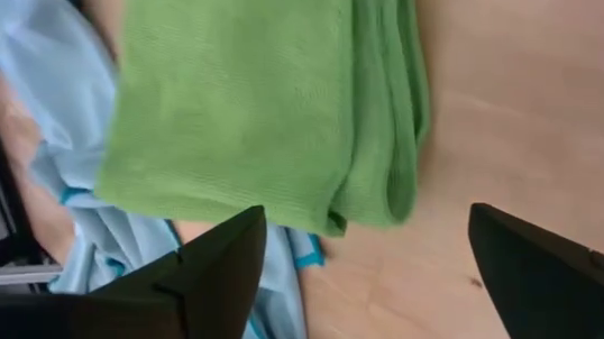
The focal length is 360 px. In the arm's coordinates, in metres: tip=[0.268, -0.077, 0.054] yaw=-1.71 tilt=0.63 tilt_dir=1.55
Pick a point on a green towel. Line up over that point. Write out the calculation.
Green towel: pixel (274, 109)
Spot straight below the gripper: (439, 152)
Offset right in the image ~ -0.069 m
Offset up in the image ~ 0.014 m
Image right, in the arm's axes = (cos(yaw), sin(yaw)) = (cos(-1.71), sin(-1.71)) = (-0.139, -0.990)
Image up, in the arm's axes = (-sin(yaw), cos(yaw)) = (0.990, -0.139)
Move = offset right * image right + offset up * image up = -0.069 * (-0.139, -0.990) + 0.014 * (0.990, -0.139) = (0.023, 0.066) m
Target = tip + move = (0.268, -0.077) + (0.023, 0.066) = (0.291, -0.011) m
Length of the move = sqrt(0.023**2 + 0.066**2) = 0.070 m
Lined up to begin with (within 0.02 m)? 0.070 >= 0.02, so no
